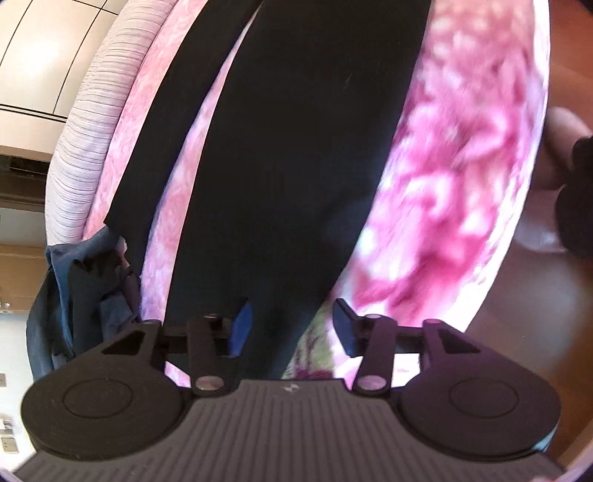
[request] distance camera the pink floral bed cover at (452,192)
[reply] Approximately 13.8 cm.
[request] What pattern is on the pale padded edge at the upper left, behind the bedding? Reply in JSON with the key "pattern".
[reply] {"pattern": "striped"}
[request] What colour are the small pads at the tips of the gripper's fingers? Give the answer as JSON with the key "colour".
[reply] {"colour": "blue"}
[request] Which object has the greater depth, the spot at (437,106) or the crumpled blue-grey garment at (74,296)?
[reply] The crumpled blue-grey garment at (74,296).
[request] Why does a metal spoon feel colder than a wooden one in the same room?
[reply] Metal conducts heat away from your hand faster than wood does.
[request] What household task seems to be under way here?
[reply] Folding or tidying clothes
